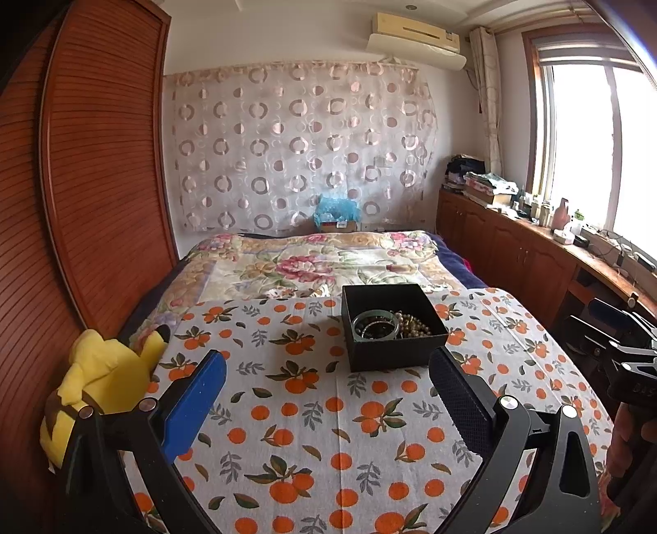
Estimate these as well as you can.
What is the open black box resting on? It is resting on a cloth printed with oranges and leaves.
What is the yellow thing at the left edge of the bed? A yellow plush toy
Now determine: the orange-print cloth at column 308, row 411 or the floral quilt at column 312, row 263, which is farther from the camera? floral quilt
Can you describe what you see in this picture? A bedroom with a bed covered in patterned fabrics, an open black box on top, a yellow plush toy at the left, wooden cabinets under a bright window, and gripper jaws in the foreground.
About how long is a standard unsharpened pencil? A standard unsharpened pencil is about 19 centimetres long.
